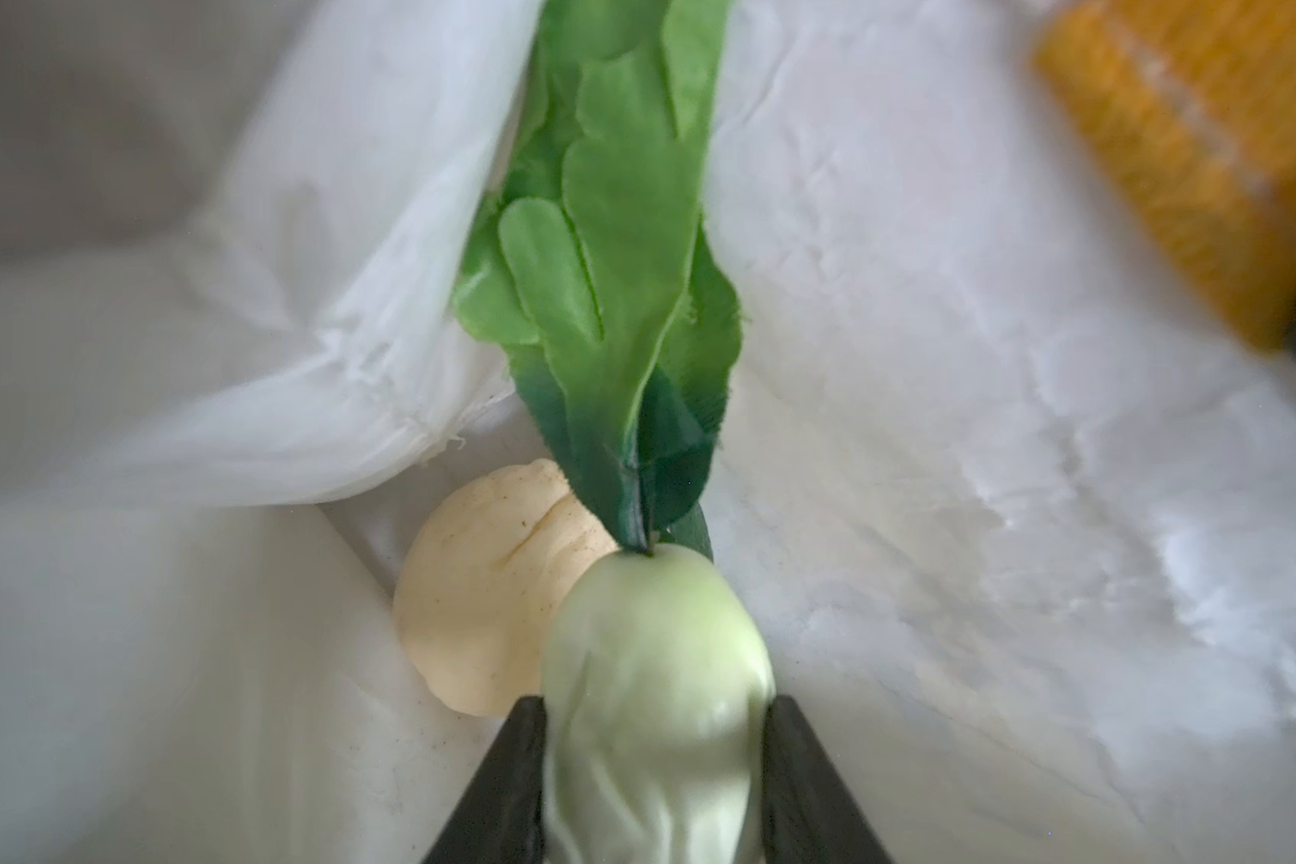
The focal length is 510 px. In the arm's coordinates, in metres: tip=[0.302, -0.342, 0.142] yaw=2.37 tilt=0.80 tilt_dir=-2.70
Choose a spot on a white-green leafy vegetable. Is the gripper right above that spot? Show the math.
White-green leafy vegetable: at (656, 664)
Spot straight below the gripper: (648, 730)
Error right in the picture ≈ -0.003 m
Error up in the picture ≈ 0.012 m
Picture right, in the arm's axes = (cos(yaw), sin(yaw)) = (cos(2.37), sin(2.37)) = (-0.717, 0.697)
Picture up, in the arm's axes = (-sin(yaw), cos(yaw)) = (-0.697, -0.717)
Move = error right × picture right + error up × picture up = -0.003 × (-0.717, 0.697) + 0.012 × (-0.697, -0.717) = (-0.006, -0.011) m
Goal = tip + move = (0.302, -0.342) + (-0.006, -0.011) = (0.296, -0.353) m
Length of the move = √((-0.006)² + (-0.011)²) = 0.013 m
Lined up (within 0.02 m)? 0.013 < 0.02, so yes
